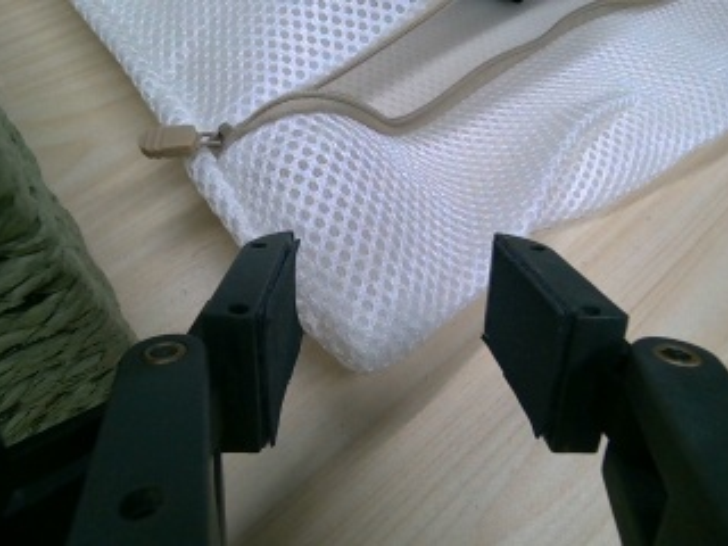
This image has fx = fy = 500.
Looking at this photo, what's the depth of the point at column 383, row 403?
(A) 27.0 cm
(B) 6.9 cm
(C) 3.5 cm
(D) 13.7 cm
D
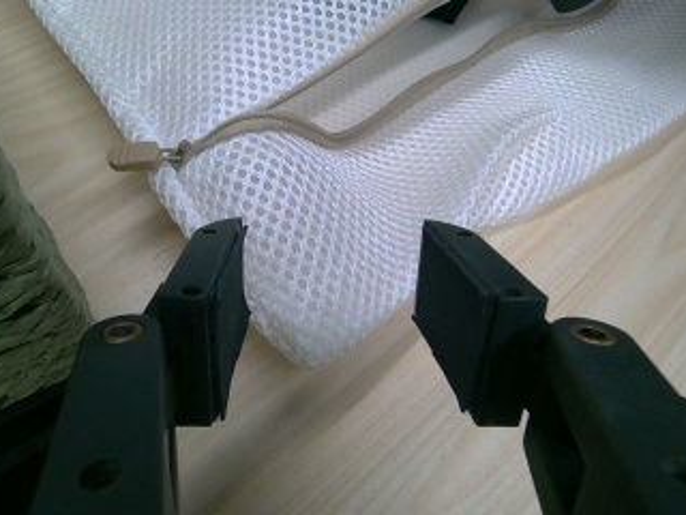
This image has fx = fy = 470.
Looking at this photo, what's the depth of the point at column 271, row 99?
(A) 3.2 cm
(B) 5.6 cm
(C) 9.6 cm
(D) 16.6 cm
D
